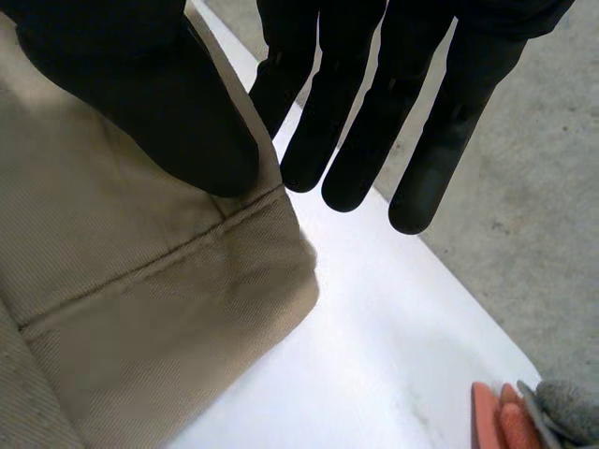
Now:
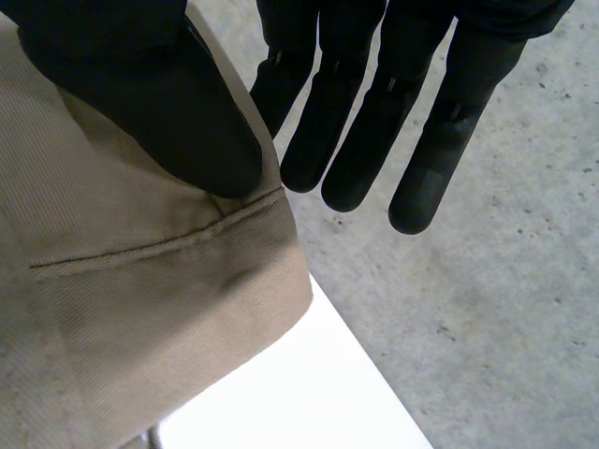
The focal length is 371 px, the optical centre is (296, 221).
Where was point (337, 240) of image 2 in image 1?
[397, 162]
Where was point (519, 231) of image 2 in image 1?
[564, 129]
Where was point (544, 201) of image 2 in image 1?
[589, 97]
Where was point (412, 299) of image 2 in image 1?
[467, 203]
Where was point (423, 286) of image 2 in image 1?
[476, 190]
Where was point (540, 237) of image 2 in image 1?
[585, 131]
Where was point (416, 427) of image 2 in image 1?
[478, 305]
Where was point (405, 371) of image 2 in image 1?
[466, 263]
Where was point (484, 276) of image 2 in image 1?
[532, 174]
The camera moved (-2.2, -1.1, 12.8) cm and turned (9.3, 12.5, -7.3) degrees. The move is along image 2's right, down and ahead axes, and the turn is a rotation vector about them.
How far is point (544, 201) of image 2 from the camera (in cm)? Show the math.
In image 1: (589, 97)
Lens distortion: small
Without the rotation = (589, 97) rotated by (-9.3, -12.5, 7.3) degrees = (477, 200)
Disparity in x = 477 - 544 = -67 px
Pixels from centre = 477 - 296 = 181 px
Depth = (focal length * move right - pixels from centre * move ahead) / disparity = (371 * (-2.2) - 181 * 12.8) / (-67) = (-816.2 - 2316.8) / (-67) = -3133 / (-67) = 46.8 cm
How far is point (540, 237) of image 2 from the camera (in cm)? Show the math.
In image 1: (585, 131)
Lens distortion: small
Without the rotation = (585, 131) rotated by (-9.3, -12.5, 7.3) degrees = (473, 227)
Disparity in x = 473 - 540 = -67 px
Pixels from centre = 473 - 296 = 177 px
Depth = (focal length * move right - pixels from centre * move ahead) / disparity = (371 * (-2.2) - 177 * 12.8) / (-67) = (-816.2 - 2265.6) / (-67) = -3081.8 / (-67) = 46.0 cm
